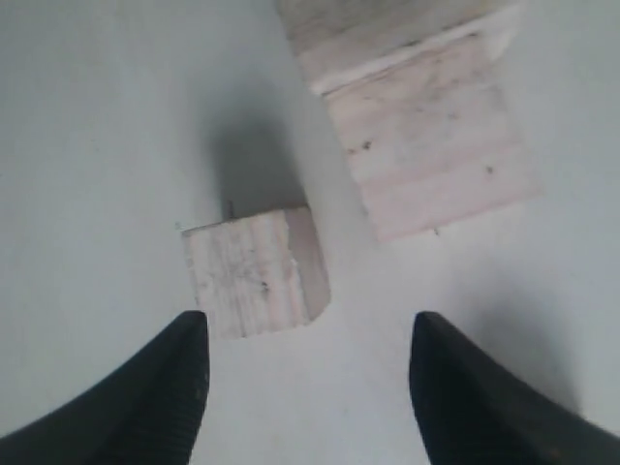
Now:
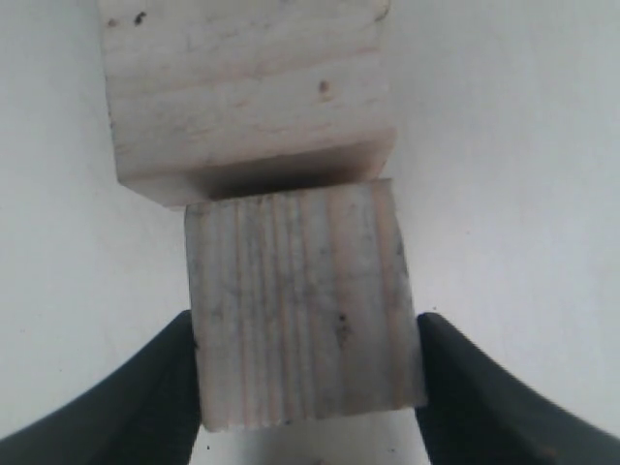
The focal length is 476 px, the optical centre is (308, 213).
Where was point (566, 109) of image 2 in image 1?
out of view
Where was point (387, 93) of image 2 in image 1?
[532, 166]
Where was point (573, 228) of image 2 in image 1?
out of view
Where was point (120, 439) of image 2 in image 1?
on the gripper
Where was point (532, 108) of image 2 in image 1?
out of view
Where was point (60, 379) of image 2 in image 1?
[325, 344]
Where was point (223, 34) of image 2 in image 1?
[421, 147]
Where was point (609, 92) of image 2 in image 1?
out of view
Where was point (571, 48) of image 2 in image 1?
out of view
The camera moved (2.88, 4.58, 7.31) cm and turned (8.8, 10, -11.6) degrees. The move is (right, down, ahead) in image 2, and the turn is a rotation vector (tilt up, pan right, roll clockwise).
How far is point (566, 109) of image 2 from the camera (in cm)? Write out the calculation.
In image 1: out of view, so can't triangulate
Depth ≈ 15.6 cm
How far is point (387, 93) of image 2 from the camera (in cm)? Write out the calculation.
In image 1: (532, 166)
Lens distortion: small
Without the rotation = (532, 166) rotated by (-8.8, -10, 11.6) degrees = (436, 275)
Shift in y = 275 - 93 = 182 px
Pixels from centre = 275 - 213 = 62 px
Depth = (focal length * move down - pixels from centre * move ahead) / shift = (476 * 4.58 - 62 * 7.31) / 182 = (2180.08 - 453.22) / 182 = 1726.86 / 182 = 9.5 cm
